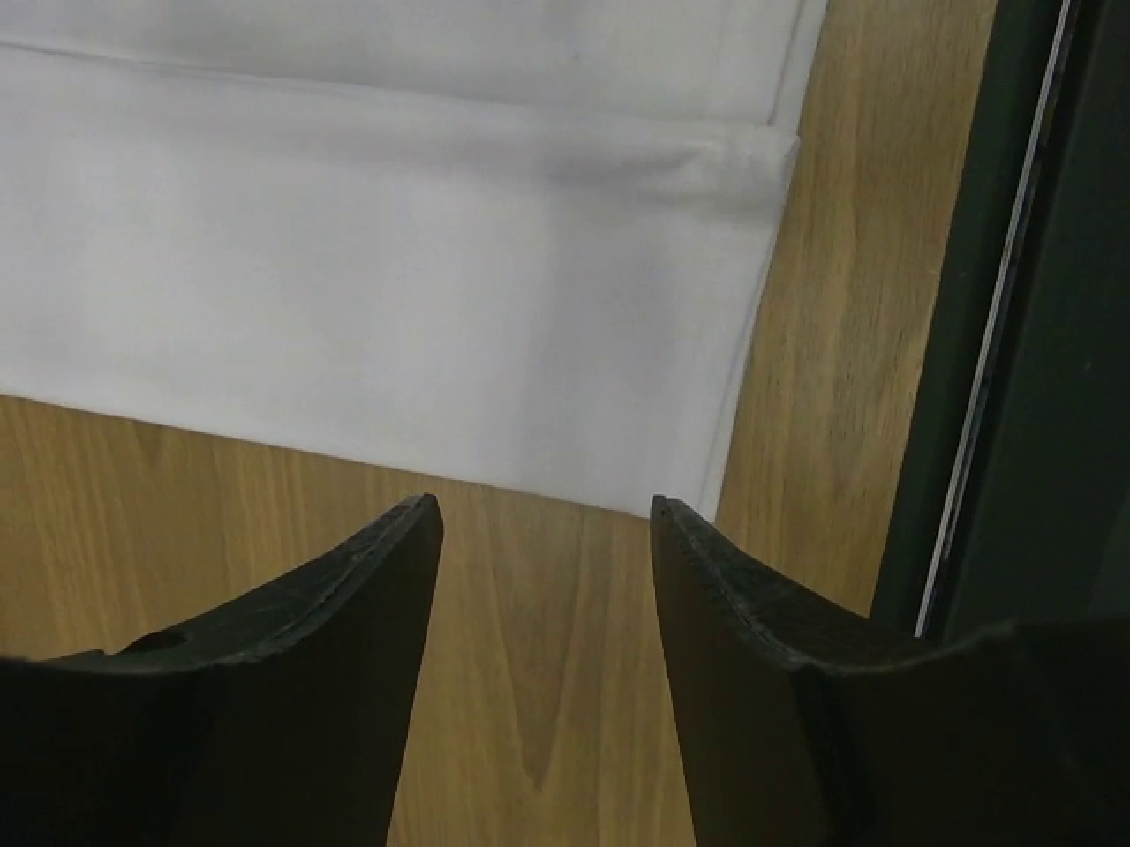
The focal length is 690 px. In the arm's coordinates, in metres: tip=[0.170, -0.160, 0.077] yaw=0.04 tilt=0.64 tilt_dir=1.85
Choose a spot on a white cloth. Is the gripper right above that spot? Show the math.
White cloth: at (445, 283)
Spot straight below the gripper: (588, 430)
Gap right in the image ≈ -0.042 m
Gap up in the image ≈ 0.044 m
Image right, in the arm's axes = (cos(yaw), sin(yaw)) = (cos(0.04), sin(0.04)) = (0.999, 0.040)
Image up, in the arm's axes = (-sin(yaw), cos(yaw)) = (-0.040, 0.999)
Move = gap right × image right + gap up × image up = -0.042 × (0.999, 0.040) + 0.044 × (-0.040, 0.999) = (-0.044, 0.042) m
Target = tip + move = (0.170, -0.160) + (-0.044, 0.042) = (0.126, -0.118) m
Length of the move = √((-0.044)² + 0.042²) = 0.061 m
Lined up (within 0.02 m)? 0.061 ≥ 0.02, so no
